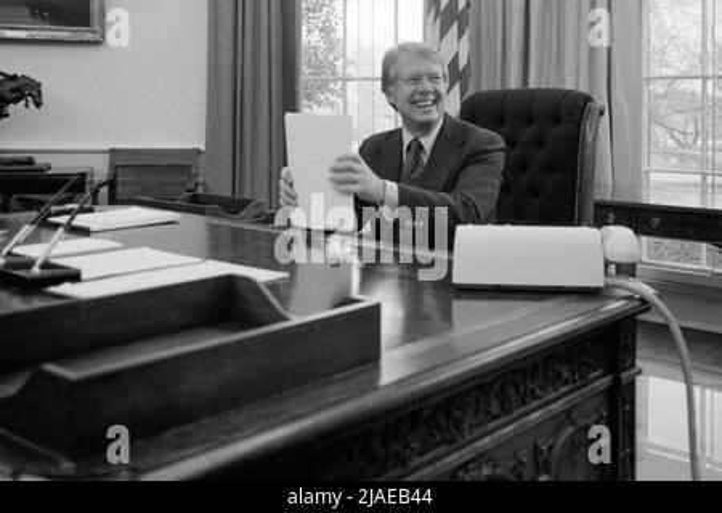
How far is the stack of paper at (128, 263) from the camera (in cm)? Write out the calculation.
Opposite edges: (56, 259), (199, 261)
Actual span: about 27.9 cm
Apparent span = sqrt((199 - 56)^2 + (261 - 259)^2) = 143 px
Focal length: about 880 px
Depth = focal length * actual span / apparent span = 880 * 27.9 / 143 = 171.7 cm
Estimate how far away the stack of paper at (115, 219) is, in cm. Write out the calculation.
Opposite edges: (48, 222), (181, 215)
Actual span: about 37.2 cm
Apparent span = sqrt((181 - 48)^2 + (222 - 215)^2) = 133 px
Depth = focal length * actual span / apparent span = 880 * 37.2 / 133 = 246.1 cm
